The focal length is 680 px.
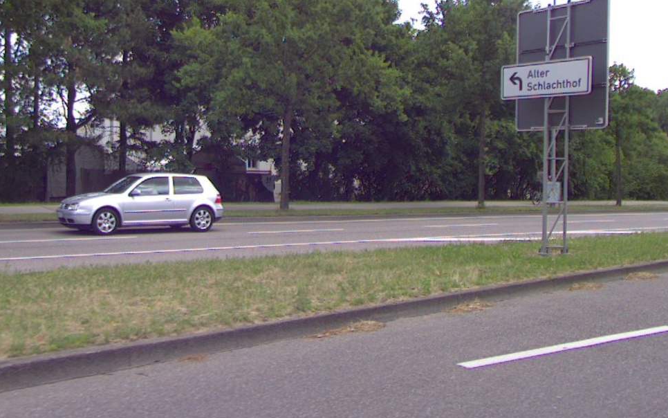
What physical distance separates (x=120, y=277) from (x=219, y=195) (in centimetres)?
1005

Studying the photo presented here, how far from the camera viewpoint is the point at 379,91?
28.7 metres

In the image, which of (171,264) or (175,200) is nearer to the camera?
(171,264)

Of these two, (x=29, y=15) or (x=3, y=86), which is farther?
(x=3, y=86)

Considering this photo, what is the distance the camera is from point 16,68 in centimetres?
2715

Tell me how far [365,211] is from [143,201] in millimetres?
9286

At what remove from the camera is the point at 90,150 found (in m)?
34.0

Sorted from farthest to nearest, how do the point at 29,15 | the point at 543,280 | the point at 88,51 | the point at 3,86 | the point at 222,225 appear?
1. the point at 3,86
2. the point at 88,51
3. the point at 29,15
4. the point at 222,225
5. the point at 543,280

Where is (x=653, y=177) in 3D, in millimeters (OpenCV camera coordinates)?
(22768, -2312, 53761)

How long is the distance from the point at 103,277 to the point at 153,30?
27.2 m

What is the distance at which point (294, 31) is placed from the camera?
21.4m

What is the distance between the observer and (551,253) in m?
10.4

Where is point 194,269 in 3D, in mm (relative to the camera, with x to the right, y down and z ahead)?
(-1625, 681, 7797)

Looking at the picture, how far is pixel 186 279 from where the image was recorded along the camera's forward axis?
7.22 metres

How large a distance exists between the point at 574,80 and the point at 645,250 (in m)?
2.74

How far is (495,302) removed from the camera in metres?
7.50

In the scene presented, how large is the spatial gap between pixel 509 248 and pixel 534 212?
14.6 metres

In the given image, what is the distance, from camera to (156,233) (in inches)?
529

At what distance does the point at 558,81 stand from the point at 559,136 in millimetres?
35603

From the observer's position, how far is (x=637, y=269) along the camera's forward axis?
10.5m

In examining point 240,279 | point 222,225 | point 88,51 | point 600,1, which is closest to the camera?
point 240,279

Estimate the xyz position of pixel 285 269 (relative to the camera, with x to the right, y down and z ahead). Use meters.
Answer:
(-0.58, 0.67, 7.90)

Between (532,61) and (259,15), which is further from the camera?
(259,15)
